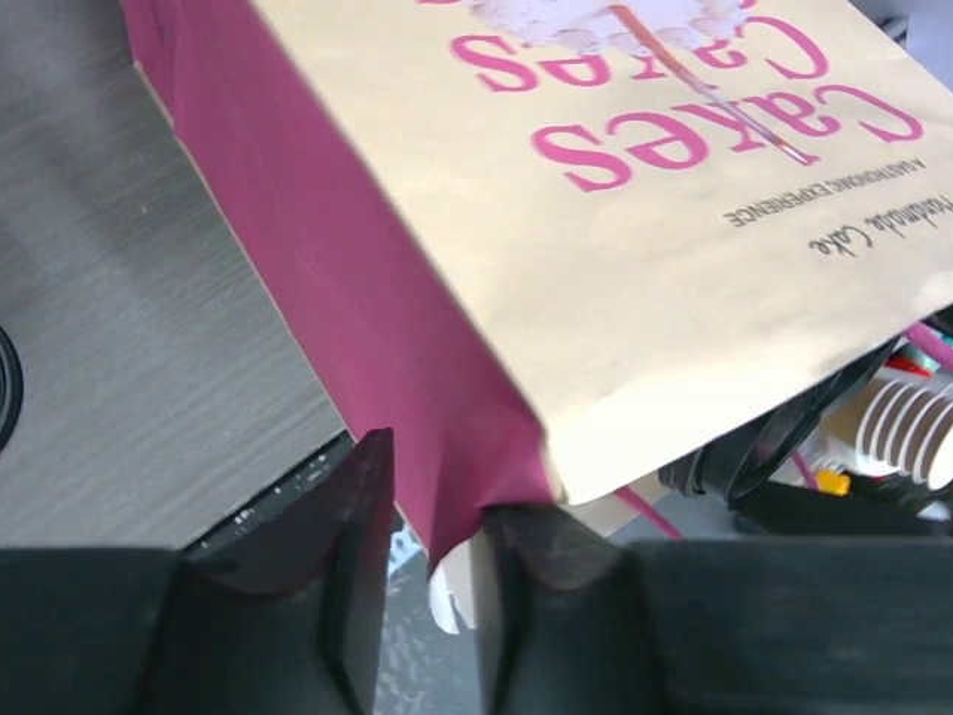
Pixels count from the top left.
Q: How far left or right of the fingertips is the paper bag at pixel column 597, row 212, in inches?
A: 1.3 inches to the right
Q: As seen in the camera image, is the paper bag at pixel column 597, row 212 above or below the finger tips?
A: above
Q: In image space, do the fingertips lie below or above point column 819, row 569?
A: above
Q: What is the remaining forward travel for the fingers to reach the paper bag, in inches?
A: approx. 0.6 inches
